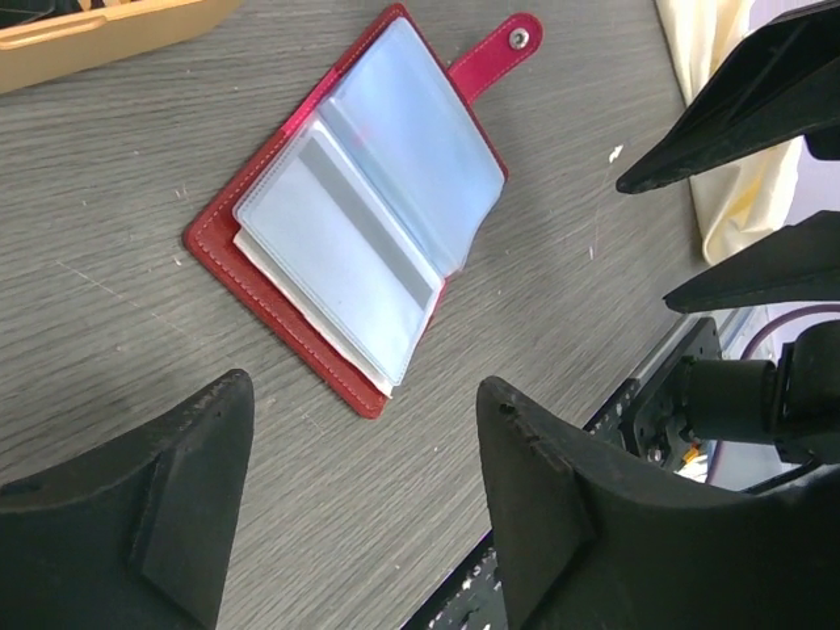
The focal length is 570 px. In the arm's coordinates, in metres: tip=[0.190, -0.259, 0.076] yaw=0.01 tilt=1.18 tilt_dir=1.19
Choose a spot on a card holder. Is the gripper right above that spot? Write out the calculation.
Card holder: pixel (227, 248)
Going straight down, the gripper lands at: (240, 390)
Gap right in the image ≈ -0.011 m
Gap up in the image ≈ 0.046 m
Image right, in the arm's axes = (cos(yaw), sin(yaw)) = (cos(0.01), sin(0.01)) = (1.000, 0.010)
Image up, in the arm's axes = (-sin(yaw), cos(yaw)) = (-0.010, 1.000)
Move = gap right × image right + gap up × image up = -0.011 × (1.000, 0.010) + 0.046 × (-0.010, 1.000) = (-0.011, 0.046) m
New position = tip + move = (0.190, -0.259) + (-0.011, 0.046) = (0.179, -0.213) m
Length of the move = √((-0.011)² + 0.046²) = 0.047 m
Lined up (within 0.02 m)? 0.047 ≥ 0.02, so no
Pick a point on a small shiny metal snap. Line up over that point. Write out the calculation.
Small shiny metal snap: pixel (517, 40)
Going straight down, the gripper lands at: (240, 390)
Gap right in the image ≈ 0.127 m
Gap up in the image ≈ 0.174 m
Image right, in the arm's axes = (cos(yaw), sin(yaw)) = (cos(0.01), sin(0.01)) = (1.000, 0.010)
Image up, in the arm's axes = (-sin(yaw), cos(yaw)) = (-0.010, 1.000)
Move = gap right × image right + gap up × image up = 0.127 × (1.000, 0.010) + 0.174 × (-0.010, 1.000) = (0.125, 0.175) m
New position = tip + move = (0.190, -0.259) + (0.125, 0.175) = (0.315, -0.084) m
Length of the move = √(0.125² + 0.175²) = 0.215 m
Lined up before moving (within 0.02 m)? 0.215 ≥ 0.02, so no
